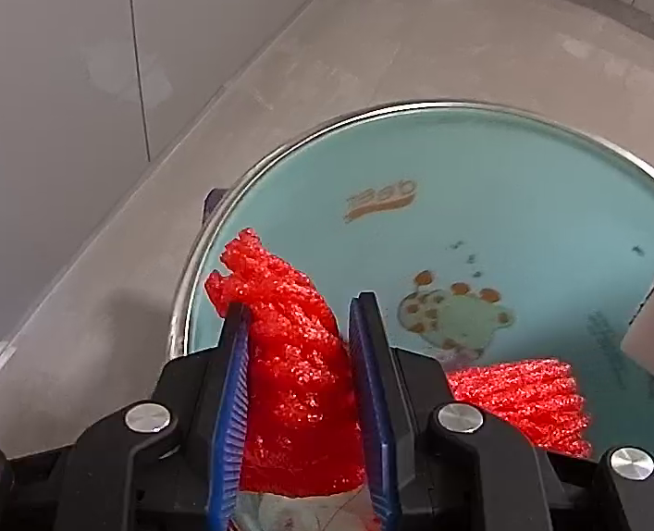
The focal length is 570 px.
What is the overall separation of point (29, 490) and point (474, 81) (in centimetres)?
133.8

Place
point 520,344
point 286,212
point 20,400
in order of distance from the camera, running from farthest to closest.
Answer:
1. point 20,400
2. point 520,344
3. point 286,212

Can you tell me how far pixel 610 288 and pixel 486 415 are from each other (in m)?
0.219

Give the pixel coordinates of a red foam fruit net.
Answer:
(300, 377)

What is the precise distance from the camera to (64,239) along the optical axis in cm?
73.1

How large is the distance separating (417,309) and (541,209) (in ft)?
0.361

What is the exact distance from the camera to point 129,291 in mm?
808

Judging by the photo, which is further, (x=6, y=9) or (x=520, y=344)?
(x=6, y=9)

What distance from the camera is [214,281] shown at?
117 mm

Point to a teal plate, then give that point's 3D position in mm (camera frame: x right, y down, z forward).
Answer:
(485,165), at (75, -46, 260)

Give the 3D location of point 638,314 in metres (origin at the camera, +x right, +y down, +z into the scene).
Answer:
(0.094, 0.018, 0.155)

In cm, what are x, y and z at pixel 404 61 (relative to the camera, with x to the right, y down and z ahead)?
(18.6, -47.2, 126.7)

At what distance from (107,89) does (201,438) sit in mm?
694

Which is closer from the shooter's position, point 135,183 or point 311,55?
point 135,183

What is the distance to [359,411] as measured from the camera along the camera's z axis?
10.1 centimetres

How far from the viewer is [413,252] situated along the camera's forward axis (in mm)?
308

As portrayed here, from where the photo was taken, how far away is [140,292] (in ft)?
2.652

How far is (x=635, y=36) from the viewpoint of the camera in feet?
5.035

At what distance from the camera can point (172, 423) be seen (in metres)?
0.078
